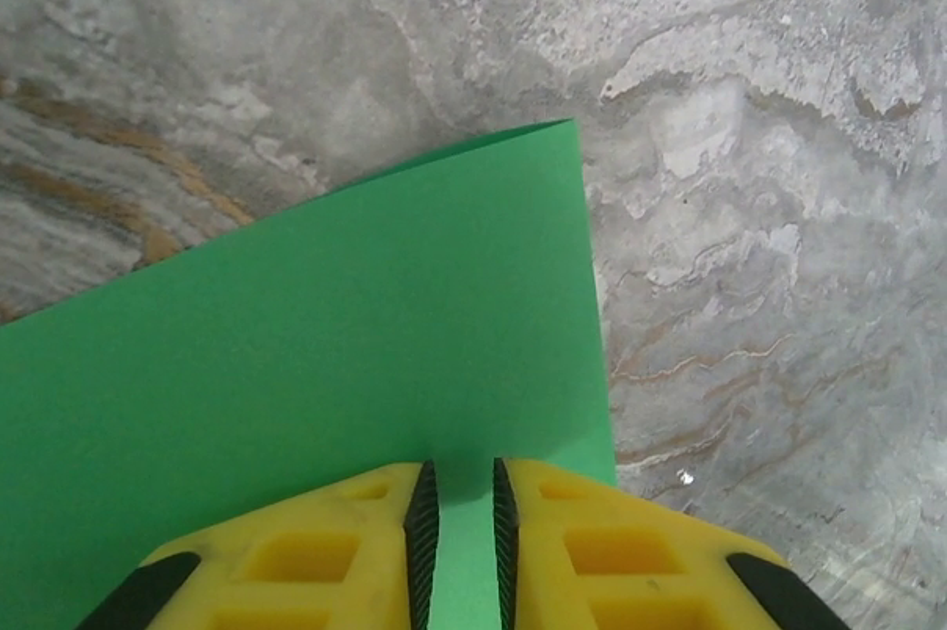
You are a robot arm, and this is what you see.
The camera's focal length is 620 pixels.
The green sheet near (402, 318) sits 30 millimetres from the gripper's fingertips.
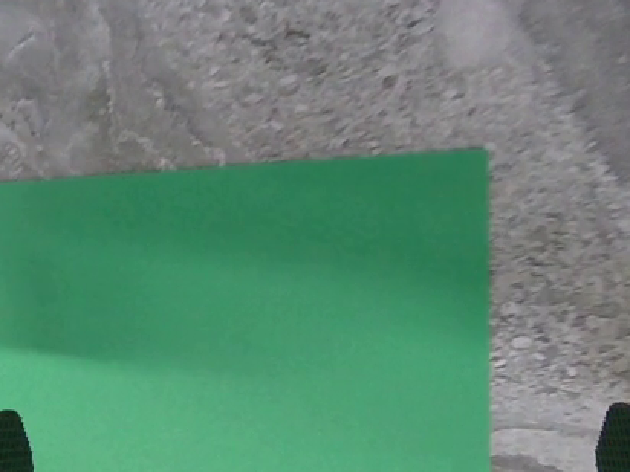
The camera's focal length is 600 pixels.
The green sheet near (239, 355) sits 22 millimetres from the gripper's fingertips.
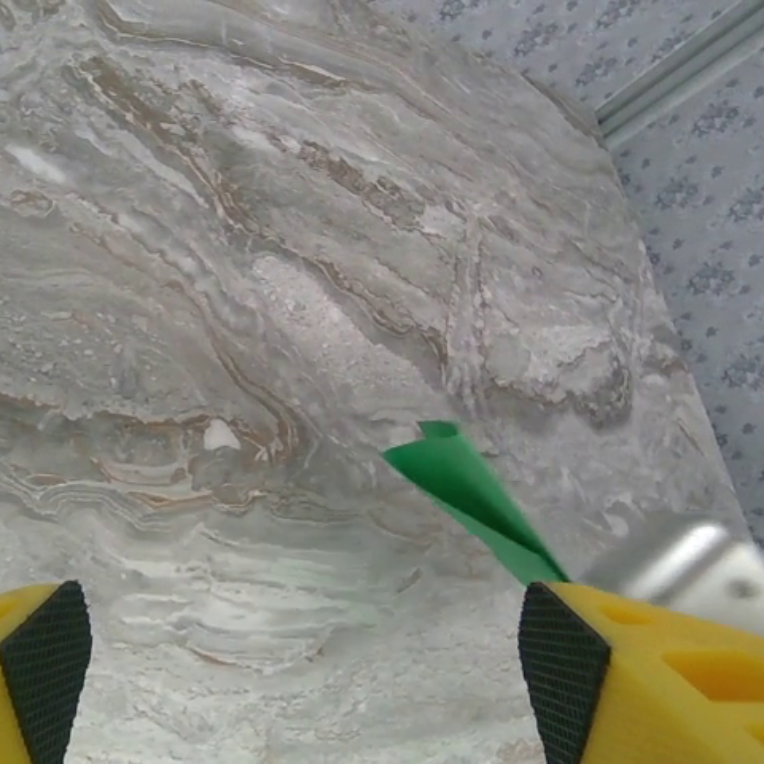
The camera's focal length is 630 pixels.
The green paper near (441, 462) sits 222 millimetres from the gripper's fingertips.
